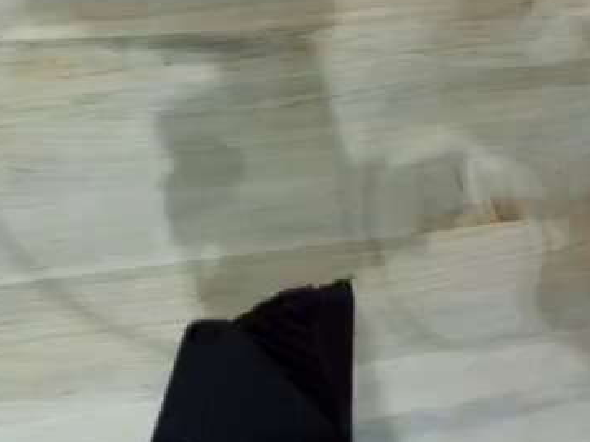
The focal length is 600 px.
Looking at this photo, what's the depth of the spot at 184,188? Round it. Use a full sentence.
The estimated depth of the spot at 184,188 from the camera is 0.38 m.
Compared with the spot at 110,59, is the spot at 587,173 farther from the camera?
yep
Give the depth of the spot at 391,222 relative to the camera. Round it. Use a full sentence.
The spot at 391,222 appears at a camera distance of 0.41 m.
